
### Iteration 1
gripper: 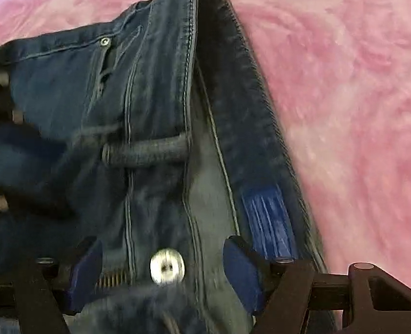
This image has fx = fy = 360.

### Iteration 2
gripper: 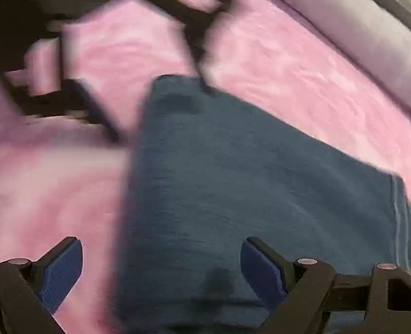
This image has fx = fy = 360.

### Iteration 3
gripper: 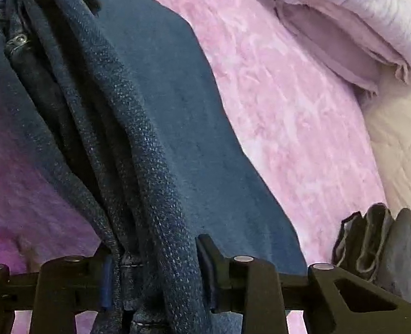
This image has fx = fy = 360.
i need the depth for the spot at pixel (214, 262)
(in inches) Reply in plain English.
Looking through the camera, the spot at pixel (214, 262) is about 4.2 inches away.
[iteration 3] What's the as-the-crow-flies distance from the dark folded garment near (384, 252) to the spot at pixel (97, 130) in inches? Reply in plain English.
The spot at pixel (97, 130) lies at a distance from the dark folded garment near (384, 252) of about 19.2 inches.
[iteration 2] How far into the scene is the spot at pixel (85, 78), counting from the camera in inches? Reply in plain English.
The spot at pixel (85, 78) has a depth from the camera of 9.9 inches.
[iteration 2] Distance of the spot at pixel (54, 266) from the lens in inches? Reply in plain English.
The depth of the spot at pixel (54, 266) is 3.8 inches.
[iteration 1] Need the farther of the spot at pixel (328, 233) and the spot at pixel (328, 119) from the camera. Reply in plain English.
Out of the spot at pixel (328, 233) and the spot at pixel (328, 119), the one further from the camera is the spot at pixel (328, 119).
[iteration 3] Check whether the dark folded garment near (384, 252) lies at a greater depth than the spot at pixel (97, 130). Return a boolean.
true
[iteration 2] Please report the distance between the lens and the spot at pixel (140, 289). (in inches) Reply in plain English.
The distance between the lens and the spot at pixel (140, 289) is 6.7 inches.
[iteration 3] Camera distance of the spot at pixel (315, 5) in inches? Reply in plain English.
The spot at pixel (315, 5) is at a depth of 30.0 inches.
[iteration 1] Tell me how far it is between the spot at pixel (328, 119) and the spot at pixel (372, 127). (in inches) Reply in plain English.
The actual distance between the spot at pixel (328, 119) and the spot at pixel (372, 127) is close to 1.1 inches.
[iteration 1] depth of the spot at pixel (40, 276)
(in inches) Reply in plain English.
Measured from the camera, the spot at pixel (40, 276) is 3.2 inches away.
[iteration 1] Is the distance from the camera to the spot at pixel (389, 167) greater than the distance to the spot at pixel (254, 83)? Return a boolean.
false
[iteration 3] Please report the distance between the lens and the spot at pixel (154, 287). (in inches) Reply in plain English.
The distance from the camera to the spot at pixel (154, 287) comes out to 4.0 inches.
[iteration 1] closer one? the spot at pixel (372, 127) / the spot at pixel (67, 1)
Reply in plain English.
Between the spot at pixel (372, 127) and the spot at pixel (67, 1), the one more in the foreground is the spot at pixel (372, 127).
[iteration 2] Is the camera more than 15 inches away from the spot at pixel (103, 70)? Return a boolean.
false
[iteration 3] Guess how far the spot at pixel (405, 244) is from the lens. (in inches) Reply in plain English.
The camera sees the spot at pixel (405, 244) at a depth of 20.3 inches.
